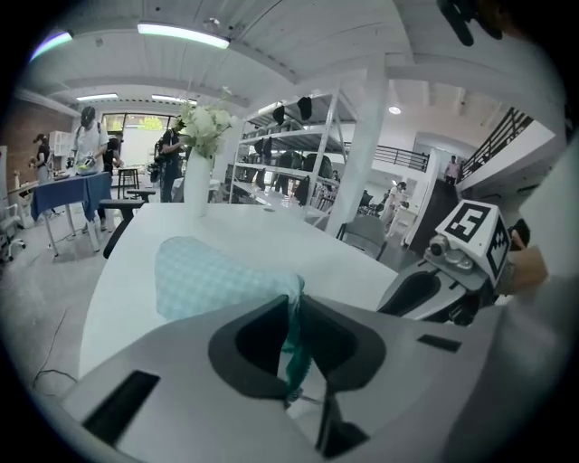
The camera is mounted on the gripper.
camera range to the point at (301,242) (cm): 38
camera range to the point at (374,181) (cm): 621
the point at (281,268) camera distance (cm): 25
